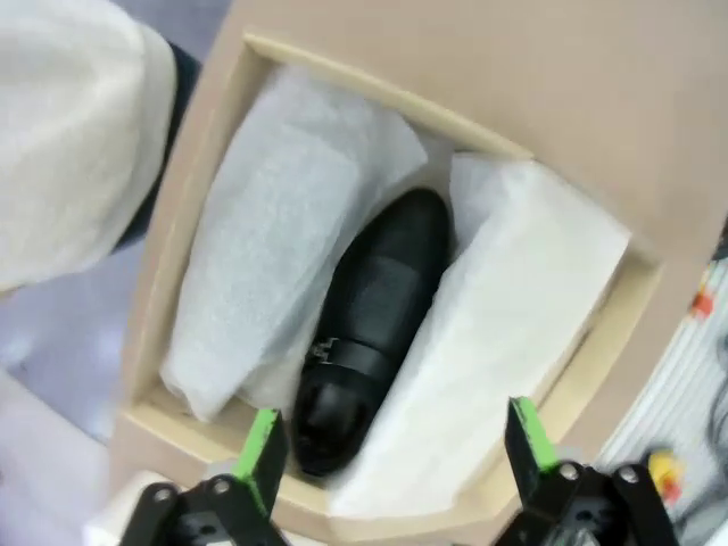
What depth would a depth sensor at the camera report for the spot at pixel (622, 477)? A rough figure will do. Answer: 7 cm
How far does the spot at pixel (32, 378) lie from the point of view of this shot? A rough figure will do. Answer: 173 cm
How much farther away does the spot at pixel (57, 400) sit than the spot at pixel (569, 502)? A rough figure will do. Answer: 166 cm
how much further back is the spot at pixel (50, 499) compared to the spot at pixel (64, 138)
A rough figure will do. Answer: 142 cm
